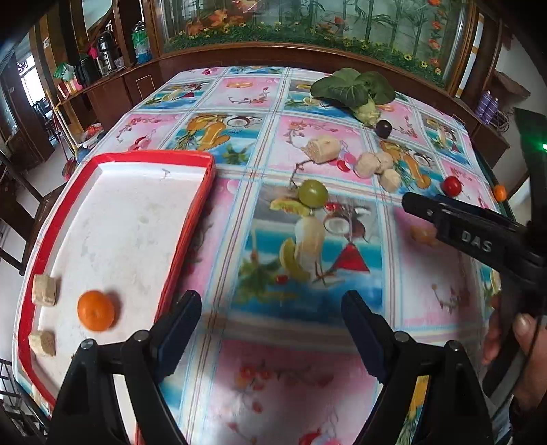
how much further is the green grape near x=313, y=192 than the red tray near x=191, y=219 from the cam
Approx. 2.8 centimeters

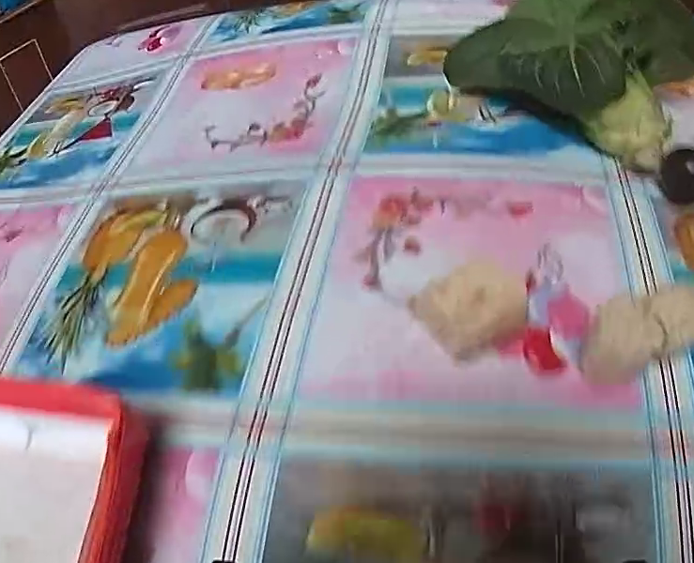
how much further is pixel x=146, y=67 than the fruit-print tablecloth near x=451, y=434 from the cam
Approx. 24.1 centimeters

